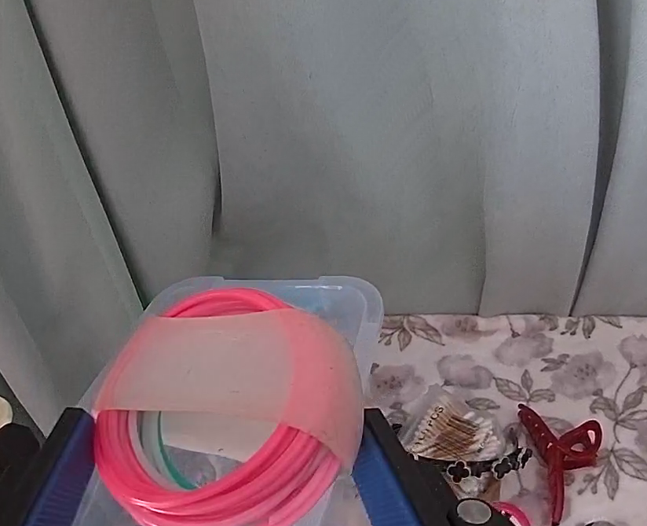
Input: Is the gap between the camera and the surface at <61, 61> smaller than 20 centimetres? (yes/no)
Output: no
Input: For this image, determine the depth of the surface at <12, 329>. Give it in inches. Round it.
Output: approximately 13 inches
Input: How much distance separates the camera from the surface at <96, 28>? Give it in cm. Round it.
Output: approximately 35 centimetres
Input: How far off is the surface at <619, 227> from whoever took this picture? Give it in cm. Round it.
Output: approximately 40 centimetres
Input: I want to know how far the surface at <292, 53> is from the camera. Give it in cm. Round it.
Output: approximately 35 centimetres
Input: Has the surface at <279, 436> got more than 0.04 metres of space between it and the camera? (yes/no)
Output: yes
